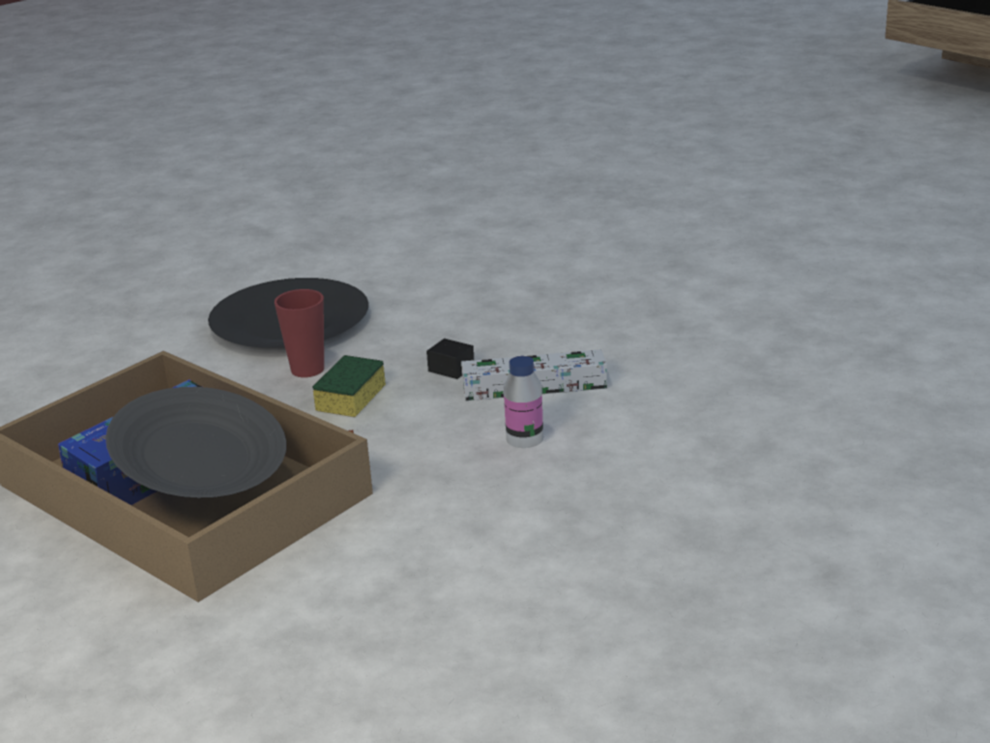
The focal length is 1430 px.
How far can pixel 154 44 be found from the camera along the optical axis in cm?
352.6

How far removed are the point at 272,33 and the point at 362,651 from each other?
8.034ft

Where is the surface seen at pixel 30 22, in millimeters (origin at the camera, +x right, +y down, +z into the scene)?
(-1229, -922, 3779)

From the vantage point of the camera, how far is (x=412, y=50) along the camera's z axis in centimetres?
335.6

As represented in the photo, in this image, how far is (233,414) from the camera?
1703 millimetres

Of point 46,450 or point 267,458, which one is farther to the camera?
point 46,450

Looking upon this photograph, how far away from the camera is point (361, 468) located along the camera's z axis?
5.409 ft

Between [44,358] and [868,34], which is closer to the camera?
[44,358]

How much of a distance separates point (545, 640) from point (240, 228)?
1.226 m

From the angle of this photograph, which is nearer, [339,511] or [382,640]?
[382,640]

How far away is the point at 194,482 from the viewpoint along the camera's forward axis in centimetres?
160.6

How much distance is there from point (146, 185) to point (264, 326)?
0.698 meters

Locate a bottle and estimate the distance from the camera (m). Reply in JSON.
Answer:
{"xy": [523, 404], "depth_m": 1.723}

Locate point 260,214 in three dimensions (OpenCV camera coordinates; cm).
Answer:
(-40.7, -27.3, 248.3)

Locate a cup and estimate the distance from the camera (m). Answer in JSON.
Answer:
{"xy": [303, 330], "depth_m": 1.901}

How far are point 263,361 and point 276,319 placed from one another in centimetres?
12.3

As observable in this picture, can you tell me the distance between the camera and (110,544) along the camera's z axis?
1595mm

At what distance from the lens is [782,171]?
2540 millimetres

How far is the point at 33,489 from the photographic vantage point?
5.495 ft
